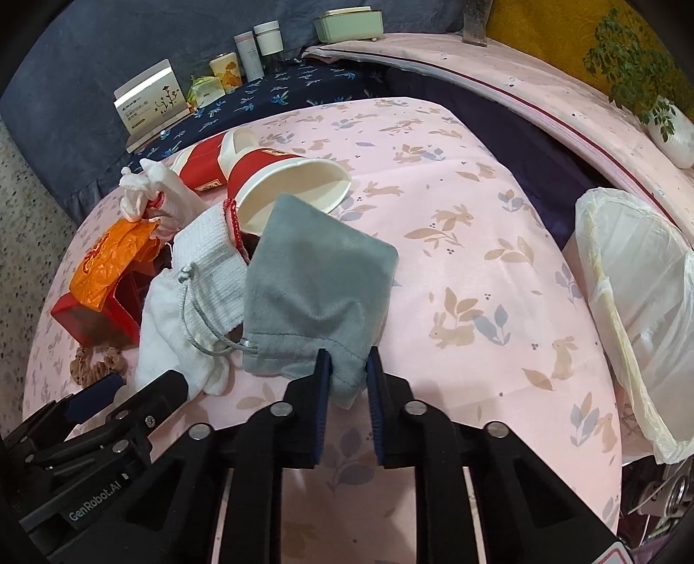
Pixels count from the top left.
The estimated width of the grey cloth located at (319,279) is 6.7 centimetres.
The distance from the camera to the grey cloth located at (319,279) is 12.2 centimetres.
